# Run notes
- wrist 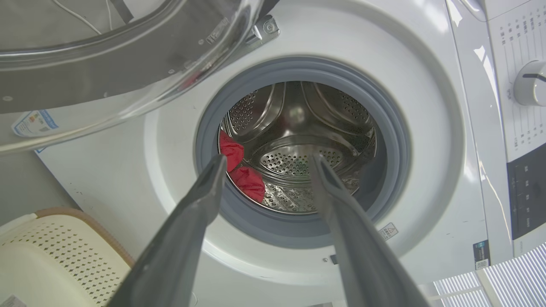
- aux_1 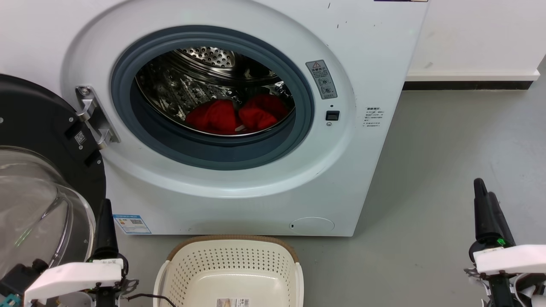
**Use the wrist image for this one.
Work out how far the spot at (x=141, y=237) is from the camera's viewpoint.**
44 centimeters

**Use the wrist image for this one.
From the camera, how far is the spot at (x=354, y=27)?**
26 centimeters

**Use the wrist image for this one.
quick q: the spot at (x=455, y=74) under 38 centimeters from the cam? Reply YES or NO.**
YES

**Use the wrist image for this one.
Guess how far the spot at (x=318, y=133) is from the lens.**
71 centimeters

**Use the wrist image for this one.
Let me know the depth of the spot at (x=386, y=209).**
35 centimeters

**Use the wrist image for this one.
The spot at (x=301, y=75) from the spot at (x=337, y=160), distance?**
51 centimeters

